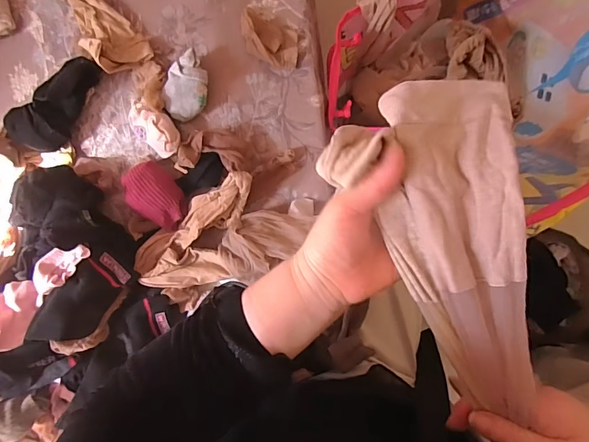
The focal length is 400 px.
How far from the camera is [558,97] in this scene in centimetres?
73.5

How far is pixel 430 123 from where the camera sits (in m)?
0.262

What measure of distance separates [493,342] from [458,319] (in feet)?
0.090

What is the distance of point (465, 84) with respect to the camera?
0.277 metres

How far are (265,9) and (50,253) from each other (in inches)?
16.85

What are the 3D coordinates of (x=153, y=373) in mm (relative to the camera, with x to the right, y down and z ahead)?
(-114, 121, 304)

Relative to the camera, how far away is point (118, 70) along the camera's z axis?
1.685ft

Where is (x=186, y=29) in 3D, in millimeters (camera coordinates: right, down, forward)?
(-151, -259, 530)

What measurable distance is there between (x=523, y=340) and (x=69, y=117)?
0.531 metres

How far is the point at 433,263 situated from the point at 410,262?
0.048 ft

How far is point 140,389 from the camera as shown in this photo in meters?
0.294

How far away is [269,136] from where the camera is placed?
1.807 feet

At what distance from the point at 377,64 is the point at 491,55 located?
0.196m

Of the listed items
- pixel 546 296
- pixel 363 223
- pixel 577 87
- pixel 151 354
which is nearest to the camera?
pixel 363 223

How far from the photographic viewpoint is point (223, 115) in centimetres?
53.4

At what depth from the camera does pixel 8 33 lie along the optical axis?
0.502 m

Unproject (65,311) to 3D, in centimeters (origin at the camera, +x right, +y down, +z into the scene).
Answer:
(-25.5, 10.0, 41.5)

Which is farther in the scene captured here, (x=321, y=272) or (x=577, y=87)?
(x=577, y=87)

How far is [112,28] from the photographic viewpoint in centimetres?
50.1

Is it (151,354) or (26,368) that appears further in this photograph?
(26,368)

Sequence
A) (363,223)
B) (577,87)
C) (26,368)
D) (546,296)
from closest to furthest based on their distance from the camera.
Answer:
(363,223)
(26,368)
(577,87)
(546,296)

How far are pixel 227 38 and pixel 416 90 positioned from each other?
36.1 cm

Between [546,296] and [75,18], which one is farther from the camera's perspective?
[546,296]
